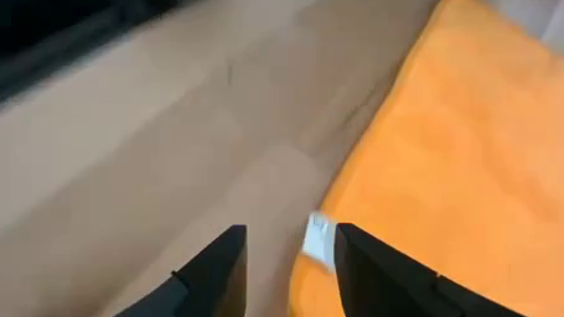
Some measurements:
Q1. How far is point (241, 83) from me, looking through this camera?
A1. 8.3 inches.

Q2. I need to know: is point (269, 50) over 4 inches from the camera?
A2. Yes.

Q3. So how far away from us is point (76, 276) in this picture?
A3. 5.4 inches.

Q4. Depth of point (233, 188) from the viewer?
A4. 7.0 inches.

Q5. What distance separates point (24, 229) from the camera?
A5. 5.5 inches.

